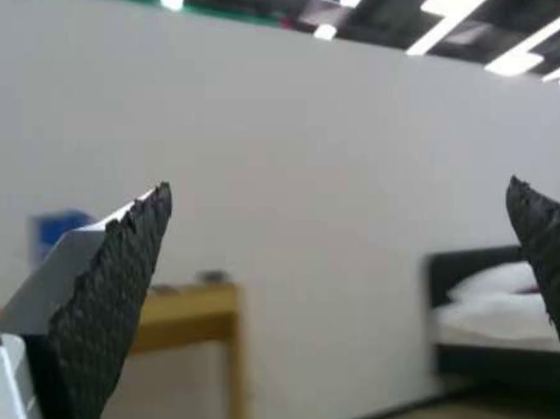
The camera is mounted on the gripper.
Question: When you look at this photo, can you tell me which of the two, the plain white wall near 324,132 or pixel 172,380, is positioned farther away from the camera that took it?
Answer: The plain white wall near 324,132

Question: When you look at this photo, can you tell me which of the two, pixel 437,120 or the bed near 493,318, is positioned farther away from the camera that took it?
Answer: Pixel 437,120

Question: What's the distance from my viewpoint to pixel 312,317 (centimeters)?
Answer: 259.9 centimeters

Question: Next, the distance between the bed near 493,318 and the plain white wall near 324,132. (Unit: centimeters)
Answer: 142.9 centimeters

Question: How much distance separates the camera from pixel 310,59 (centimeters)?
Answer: 283.4 centimeters

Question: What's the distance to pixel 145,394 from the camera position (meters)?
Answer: 2.284 meters

